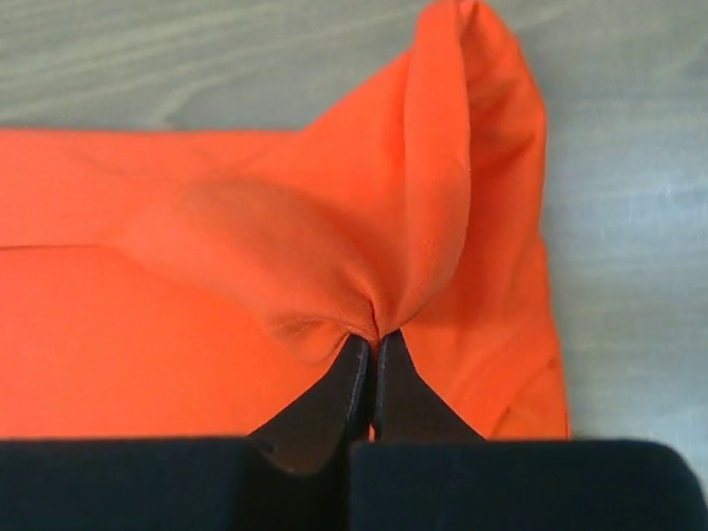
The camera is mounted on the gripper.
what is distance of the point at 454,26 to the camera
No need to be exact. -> 9 in
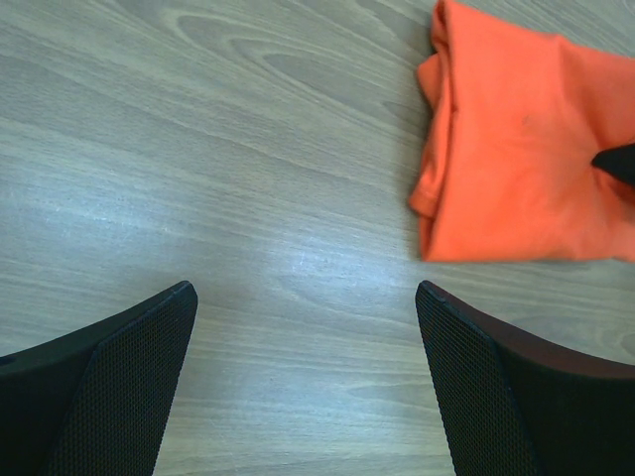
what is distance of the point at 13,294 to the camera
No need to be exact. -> 8 in
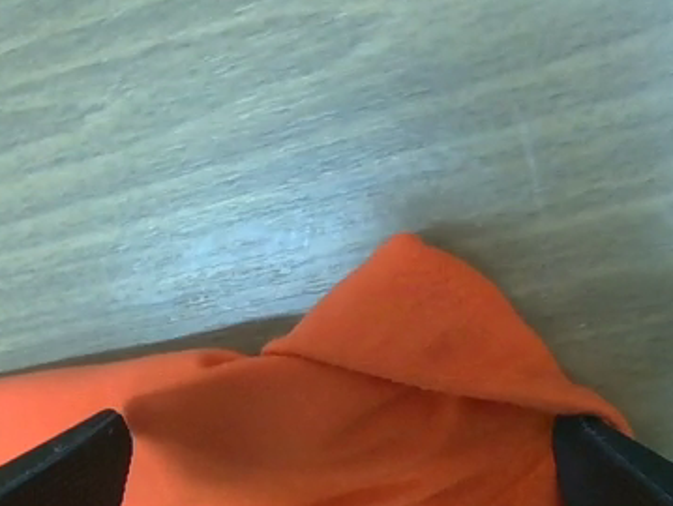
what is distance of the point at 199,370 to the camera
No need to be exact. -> 6 in
